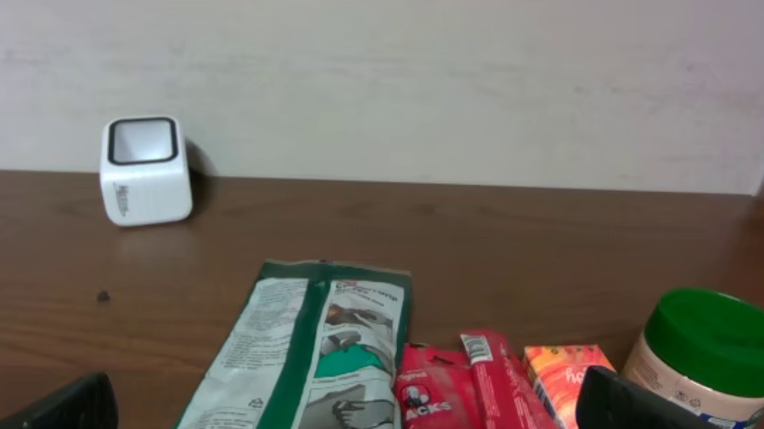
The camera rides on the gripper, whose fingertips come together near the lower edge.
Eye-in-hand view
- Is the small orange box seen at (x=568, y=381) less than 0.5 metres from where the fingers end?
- Yes.
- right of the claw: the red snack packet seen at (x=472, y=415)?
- Yes.
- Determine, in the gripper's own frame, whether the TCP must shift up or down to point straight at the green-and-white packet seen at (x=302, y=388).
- Go down.
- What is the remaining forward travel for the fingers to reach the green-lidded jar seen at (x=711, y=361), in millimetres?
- Roughly 123 millimetres ahead of the tips.
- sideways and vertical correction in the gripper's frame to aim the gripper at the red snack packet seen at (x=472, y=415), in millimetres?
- Shift 75 millimetres right and 126 millimetres down.
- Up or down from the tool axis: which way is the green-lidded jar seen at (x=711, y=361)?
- Go down.
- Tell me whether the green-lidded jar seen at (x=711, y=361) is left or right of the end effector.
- That's right.
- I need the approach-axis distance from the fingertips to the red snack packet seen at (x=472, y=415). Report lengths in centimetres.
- 13 centimetres from the fingertips.
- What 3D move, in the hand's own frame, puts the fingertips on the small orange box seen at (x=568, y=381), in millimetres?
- The gripper should go 143 millimetres right, 126 millimetres down and 155 millimetres forward.
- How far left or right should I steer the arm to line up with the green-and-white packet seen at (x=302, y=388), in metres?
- Maybe 0.02 metres left.
